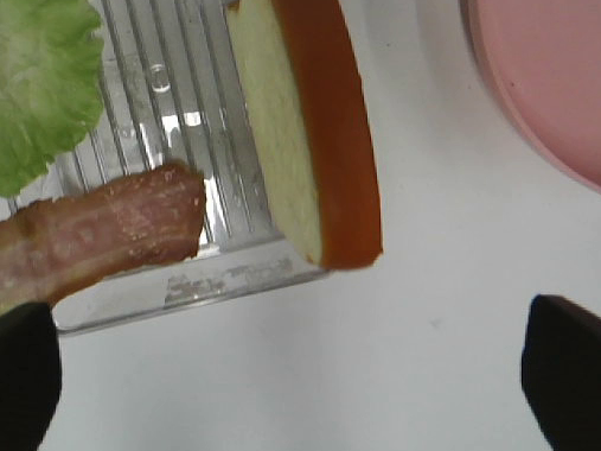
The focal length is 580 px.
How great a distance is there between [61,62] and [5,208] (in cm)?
8.2

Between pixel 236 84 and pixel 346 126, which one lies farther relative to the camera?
pixel 236 84

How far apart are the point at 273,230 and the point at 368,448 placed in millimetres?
137

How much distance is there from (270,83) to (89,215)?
5.30 inches

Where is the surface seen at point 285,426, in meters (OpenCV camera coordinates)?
(-0.009, 0.111, 0.334)

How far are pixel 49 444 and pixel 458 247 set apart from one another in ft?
0.81

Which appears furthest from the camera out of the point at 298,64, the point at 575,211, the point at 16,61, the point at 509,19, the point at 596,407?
the point at 575,211

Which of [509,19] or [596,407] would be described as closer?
[596,407]

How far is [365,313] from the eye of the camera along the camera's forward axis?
325 millimetres

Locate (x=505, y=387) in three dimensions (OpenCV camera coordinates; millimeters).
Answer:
(115, 91, 341)

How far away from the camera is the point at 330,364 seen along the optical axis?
329 mm

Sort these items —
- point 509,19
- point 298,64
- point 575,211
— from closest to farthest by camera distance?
1. point 298,64
2. point 509,19
3. point 575,211

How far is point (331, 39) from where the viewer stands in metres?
0.16

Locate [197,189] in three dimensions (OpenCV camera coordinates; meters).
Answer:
(-0.052, -0.018, 0.294)

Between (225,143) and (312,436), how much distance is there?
17.0 cm

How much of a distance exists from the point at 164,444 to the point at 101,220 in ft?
0.43

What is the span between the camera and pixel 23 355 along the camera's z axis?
4.15 inches

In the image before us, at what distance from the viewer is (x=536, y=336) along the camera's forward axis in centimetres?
11.9

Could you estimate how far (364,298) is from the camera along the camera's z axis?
1.060 ft

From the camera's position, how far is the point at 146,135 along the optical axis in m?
0.29

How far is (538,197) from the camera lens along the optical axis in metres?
0.32

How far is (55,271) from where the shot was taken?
0.858 ft

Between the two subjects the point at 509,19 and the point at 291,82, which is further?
the point at 509,19
